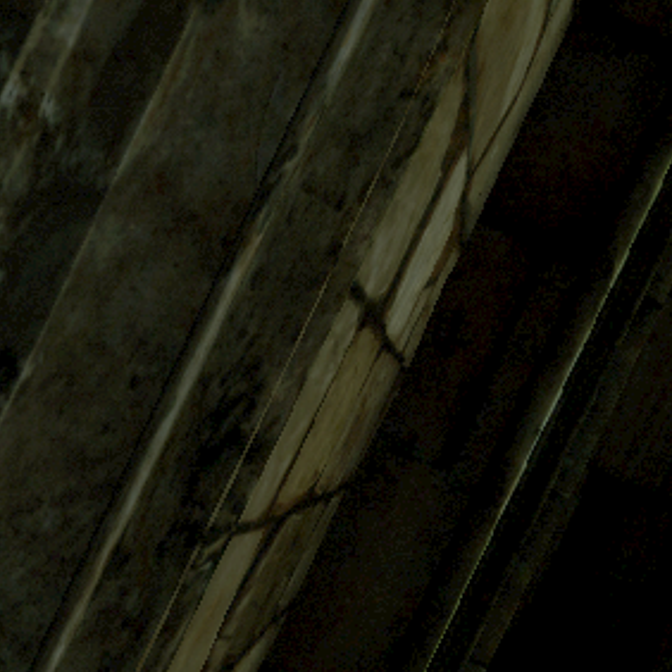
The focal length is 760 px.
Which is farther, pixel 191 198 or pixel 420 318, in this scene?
pixel 420 318

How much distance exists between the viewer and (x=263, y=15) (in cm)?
90

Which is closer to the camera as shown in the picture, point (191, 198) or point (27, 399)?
point (27, 399)

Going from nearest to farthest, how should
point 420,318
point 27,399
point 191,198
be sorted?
point 27,399 < point 191,198 < point 420,318

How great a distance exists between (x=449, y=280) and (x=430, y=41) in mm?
1194

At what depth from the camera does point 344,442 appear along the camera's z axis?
1.60 metres

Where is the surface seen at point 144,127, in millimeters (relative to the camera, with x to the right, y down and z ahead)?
(-180, -197, 844)

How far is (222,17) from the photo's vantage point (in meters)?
0.88

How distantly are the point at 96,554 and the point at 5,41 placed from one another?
0.50 metres

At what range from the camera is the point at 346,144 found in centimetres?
92

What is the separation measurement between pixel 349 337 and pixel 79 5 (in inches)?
20.3

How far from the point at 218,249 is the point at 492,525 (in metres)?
1.31

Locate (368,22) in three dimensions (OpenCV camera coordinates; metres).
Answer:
(0.04, -0.33, 0.91)

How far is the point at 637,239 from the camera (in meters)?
2.05

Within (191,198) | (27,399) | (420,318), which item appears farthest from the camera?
(420,318)

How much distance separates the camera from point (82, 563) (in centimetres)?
86

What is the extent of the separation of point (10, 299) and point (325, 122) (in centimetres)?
37

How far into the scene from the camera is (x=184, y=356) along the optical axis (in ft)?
2.86

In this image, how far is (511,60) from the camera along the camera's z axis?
1451 mm

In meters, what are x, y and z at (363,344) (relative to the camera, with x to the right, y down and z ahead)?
(0.05, 0.02, 1.29)

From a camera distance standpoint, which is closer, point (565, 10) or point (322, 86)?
point (322, 86)

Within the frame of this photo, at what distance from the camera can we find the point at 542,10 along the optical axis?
5.02 ft

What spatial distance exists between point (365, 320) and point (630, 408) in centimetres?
376
